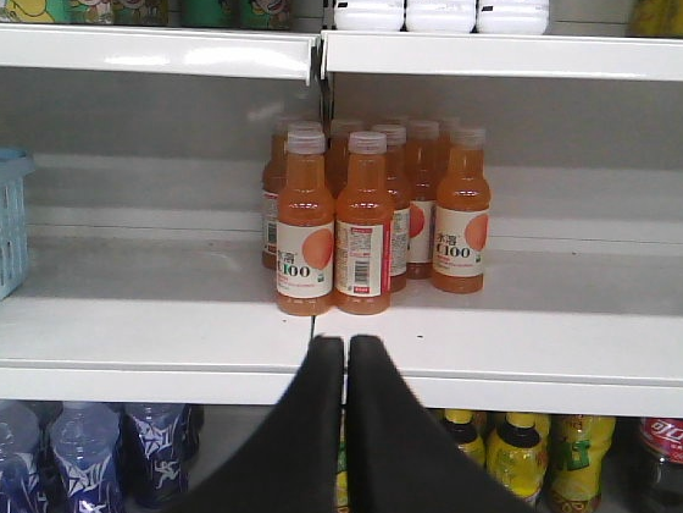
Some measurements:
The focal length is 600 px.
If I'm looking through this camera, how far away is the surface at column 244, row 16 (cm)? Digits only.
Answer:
71.7
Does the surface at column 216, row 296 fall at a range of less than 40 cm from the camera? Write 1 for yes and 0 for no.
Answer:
0
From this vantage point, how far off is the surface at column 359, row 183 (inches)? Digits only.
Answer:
24.9
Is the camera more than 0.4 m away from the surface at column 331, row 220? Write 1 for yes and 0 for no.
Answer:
1
